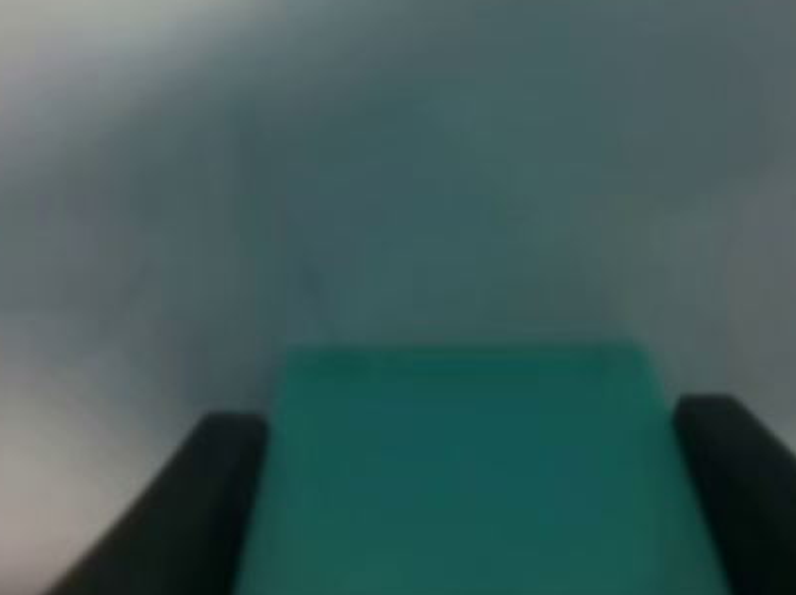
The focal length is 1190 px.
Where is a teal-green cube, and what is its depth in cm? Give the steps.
Position in the image: (454, 487)
Edge pixels: (260, 489), (692, 489)
Apparent size = 692 - 260 = 432 px
Actual size ~ 4.2 cm
Depth = focal length * actual size / apparent size = 1190 * 4.2 / 432 = 11.6 cm
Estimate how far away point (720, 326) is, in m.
0.13
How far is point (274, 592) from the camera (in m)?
0.11
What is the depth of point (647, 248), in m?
0.12
